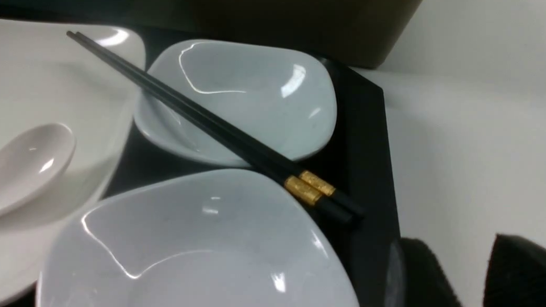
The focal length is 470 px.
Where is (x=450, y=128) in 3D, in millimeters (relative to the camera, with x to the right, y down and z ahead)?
(139, -19, 368)

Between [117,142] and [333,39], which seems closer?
[117,142]

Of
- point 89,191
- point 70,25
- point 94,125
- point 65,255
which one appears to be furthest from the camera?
point 70,25

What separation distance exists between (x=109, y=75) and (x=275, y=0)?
0.451 feet

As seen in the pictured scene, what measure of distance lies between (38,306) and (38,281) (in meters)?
0.012

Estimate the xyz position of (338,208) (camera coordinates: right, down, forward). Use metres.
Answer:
(0.033, 0.028, 0.241)

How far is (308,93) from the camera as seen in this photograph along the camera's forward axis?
1.075ft

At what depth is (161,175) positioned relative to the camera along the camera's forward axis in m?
0.285

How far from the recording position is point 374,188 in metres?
0.272

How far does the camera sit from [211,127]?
11.05 inches

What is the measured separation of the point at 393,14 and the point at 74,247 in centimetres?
27.8

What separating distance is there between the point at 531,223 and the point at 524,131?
10.1 centimetres

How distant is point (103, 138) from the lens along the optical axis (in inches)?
11.75

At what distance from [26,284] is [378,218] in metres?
0.170

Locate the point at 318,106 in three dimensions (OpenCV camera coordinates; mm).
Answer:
(30, -31, 313)

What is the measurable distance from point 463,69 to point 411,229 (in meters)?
0.210

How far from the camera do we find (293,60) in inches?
13.83

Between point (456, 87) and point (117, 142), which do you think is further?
point (456, 87)

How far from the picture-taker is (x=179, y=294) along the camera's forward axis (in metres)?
0.232

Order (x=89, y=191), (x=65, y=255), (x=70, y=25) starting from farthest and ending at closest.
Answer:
(x=70, y=25)
(x=89, y=191)
(x=65, y=255)

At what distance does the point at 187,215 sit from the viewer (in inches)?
9.88

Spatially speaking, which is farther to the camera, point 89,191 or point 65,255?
point 89,191

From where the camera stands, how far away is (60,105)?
0.321 metres
